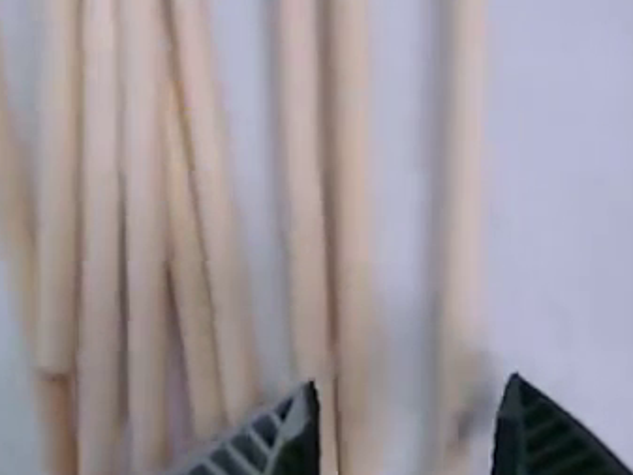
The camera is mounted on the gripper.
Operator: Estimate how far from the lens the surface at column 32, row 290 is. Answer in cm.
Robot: 15.1
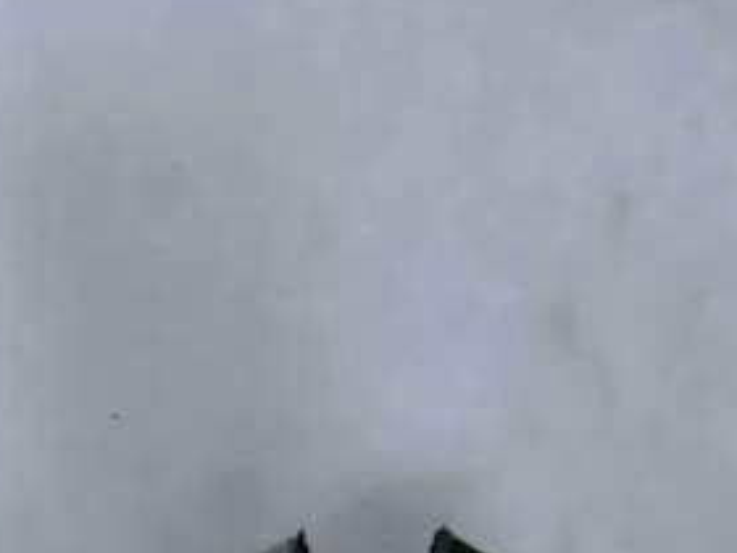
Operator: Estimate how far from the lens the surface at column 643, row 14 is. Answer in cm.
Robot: 13.5
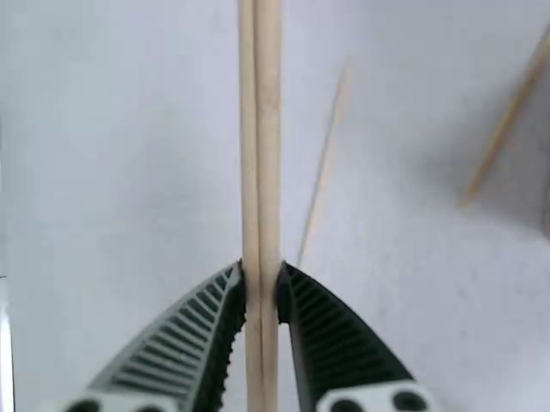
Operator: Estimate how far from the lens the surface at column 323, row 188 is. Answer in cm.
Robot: 29.0
